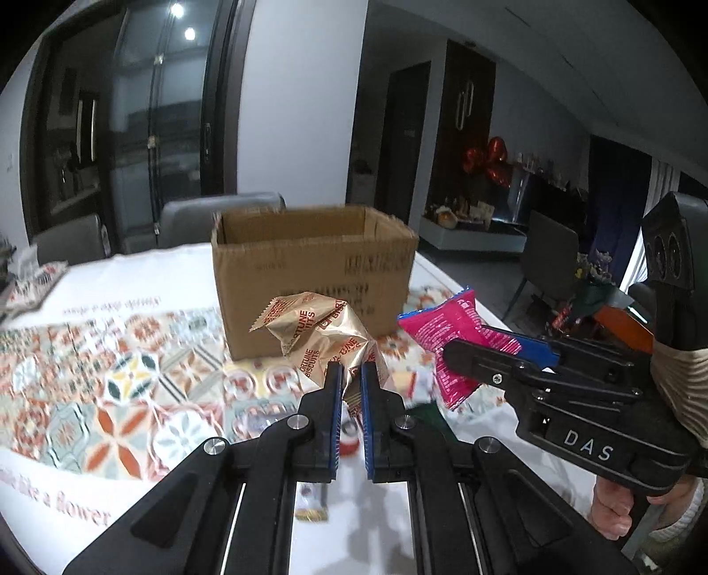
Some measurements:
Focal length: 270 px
When you look at this picture and think about how far things are from the camera, which would you say is nearer, the surface at (319, 190) or the surface at (399, 102)? Return JSON.
Answer:
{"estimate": "surface at (319, 190)"}
Tell me how far it is between the surface at (338, 363) and the surface at (399, 102). Give it in meters. Return JSON.
Answer:
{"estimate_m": 3.53}
Could you estimate how far the surface at (338, 363) is from the camera? Give it in meters. Return JSON.
Answer:
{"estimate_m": 0.12}
distance from camera to the surface at (497, 219)? Give it in meters. Return JSON.
Answer:
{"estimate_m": 2.78}
